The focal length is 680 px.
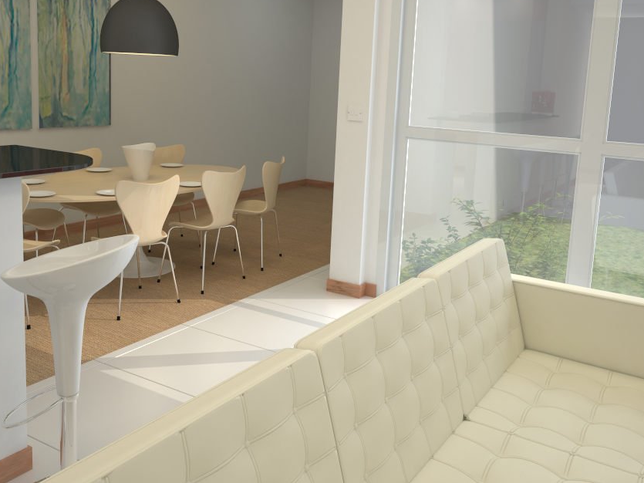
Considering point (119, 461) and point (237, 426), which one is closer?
point (119, 461)

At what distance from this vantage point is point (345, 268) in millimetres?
5083

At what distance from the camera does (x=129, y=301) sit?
4.77m

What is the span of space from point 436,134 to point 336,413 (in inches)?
128

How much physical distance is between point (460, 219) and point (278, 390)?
3.36m

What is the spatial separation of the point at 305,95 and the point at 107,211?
4.77m

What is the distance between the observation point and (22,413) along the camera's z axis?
2.70m

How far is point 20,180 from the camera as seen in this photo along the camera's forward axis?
249cm

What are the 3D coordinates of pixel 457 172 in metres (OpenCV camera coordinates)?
(0.93, -0.47, 4.66)

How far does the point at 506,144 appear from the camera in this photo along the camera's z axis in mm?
4445

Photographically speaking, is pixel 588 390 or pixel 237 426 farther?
pixel 588 390

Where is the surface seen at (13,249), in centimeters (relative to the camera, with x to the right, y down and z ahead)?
(-114, 3, 252)

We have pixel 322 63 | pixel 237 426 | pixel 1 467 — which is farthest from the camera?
pixel 322 63

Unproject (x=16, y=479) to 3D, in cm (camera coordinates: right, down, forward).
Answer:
(-118, 91, 270)

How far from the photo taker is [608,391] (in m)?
2.70

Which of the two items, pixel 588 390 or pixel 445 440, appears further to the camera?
pixel 588 390

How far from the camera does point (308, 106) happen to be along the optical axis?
387 inches

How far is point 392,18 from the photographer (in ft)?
15.2

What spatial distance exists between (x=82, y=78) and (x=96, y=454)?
18.9 ft

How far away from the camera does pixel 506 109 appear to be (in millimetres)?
4411

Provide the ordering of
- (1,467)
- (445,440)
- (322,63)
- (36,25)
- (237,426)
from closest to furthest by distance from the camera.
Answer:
1. (237,426)
2. (445,440)
3. (1,467)
4. (36,25)
5. (322,63)

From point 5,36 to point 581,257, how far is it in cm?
483

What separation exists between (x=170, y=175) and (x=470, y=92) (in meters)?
2.57
